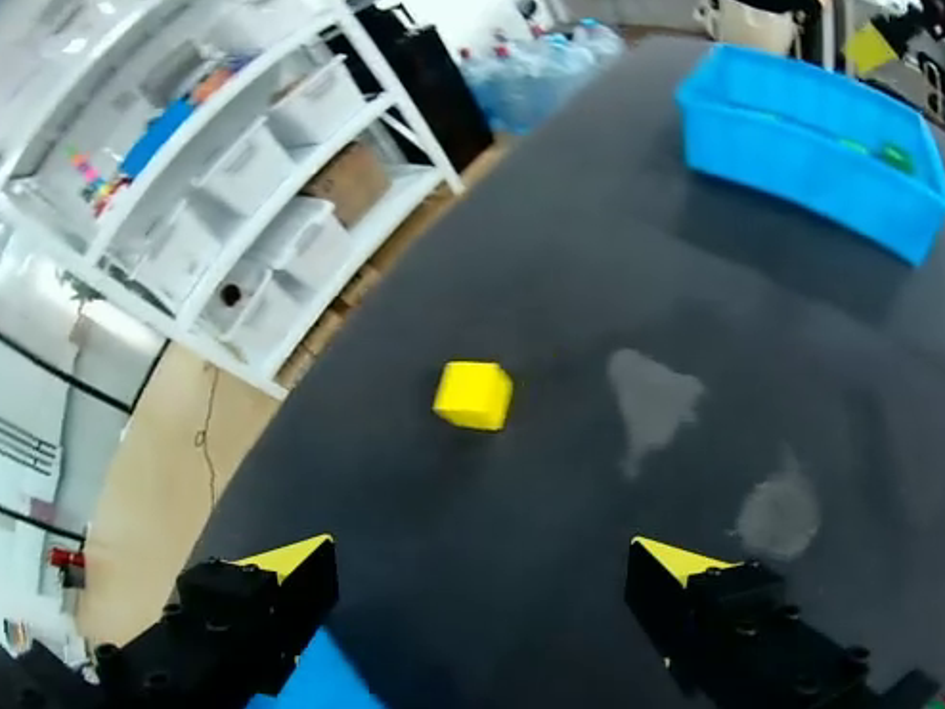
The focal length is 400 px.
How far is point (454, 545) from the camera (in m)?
0.225
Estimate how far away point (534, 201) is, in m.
0.317
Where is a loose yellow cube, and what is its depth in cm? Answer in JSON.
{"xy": [475, 394], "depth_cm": 22.6}
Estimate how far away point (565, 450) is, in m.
0.223
